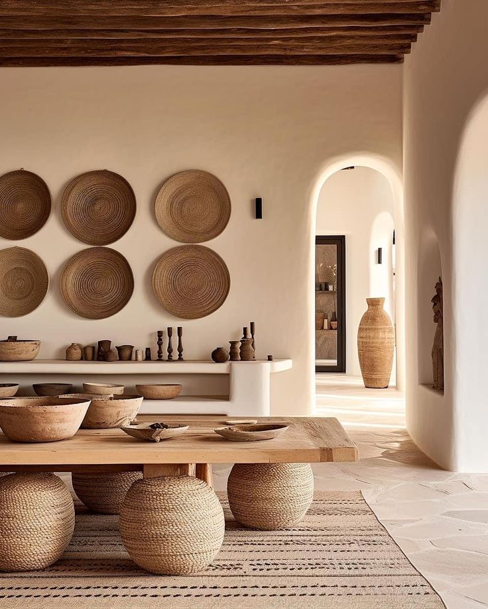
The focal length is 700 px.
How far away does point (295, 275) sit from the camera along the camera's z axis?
6.41 meters

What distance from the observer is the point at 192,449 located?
2625 mm

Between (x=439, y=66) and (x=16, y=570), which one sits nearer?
(x=16, y=570)

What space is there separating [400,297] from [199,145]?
3286 mm

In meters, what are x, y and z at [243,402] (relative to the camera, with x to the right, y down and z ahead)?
(-0.01, 0.79, 5.62)

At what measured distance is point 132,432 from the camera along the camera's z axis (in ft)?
9.05

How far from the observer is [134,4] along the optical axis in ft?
16.8

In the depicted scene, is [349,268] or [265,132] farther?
[349,268]

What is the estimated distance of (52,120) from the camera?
6441 millimetres

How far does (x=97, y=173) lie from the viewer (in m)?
6.42

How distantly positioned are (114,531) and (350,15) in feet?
13.9

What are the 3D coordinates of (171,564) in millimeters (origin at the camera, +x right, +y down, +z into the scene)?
(-270, 969, 2600)

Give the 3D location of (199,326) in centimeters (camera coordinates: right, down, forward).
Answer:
(-40, 20, 636)

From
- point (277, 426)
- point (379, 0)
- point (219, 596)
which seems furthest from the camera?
point (379, 0)

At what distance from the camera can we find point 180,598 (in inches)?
95.5

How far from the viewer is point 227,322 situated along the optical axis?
6.38 metres

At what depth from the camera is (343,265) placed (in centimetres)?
1145

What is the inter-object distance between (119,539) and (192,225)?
374cm

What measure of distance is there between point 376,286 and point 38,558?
9.13m

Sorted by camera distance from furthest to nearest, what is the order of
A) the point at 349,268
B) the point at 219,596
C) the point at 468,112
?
the point at 349,268, the point at 468,112, the point at 219,596

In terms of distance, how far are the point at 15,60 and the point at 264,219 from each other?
8.88ft

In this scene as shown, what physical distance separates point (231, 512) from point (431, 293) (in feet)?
8.86
